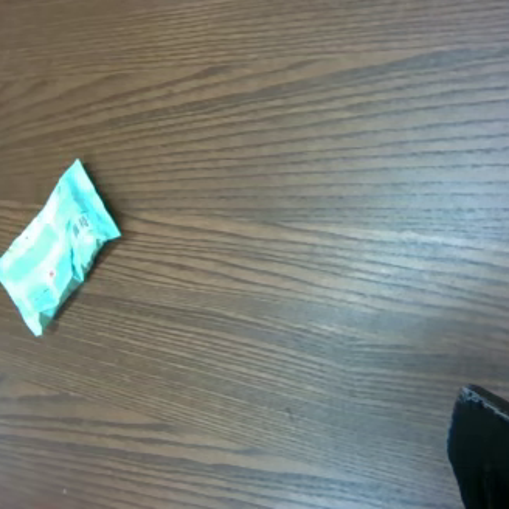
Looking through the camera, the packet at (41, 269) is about 0.431 m away.
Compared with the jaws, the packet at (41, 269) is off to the left.
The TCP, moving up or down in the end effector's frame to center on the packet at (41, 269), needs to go 0.140 m down.
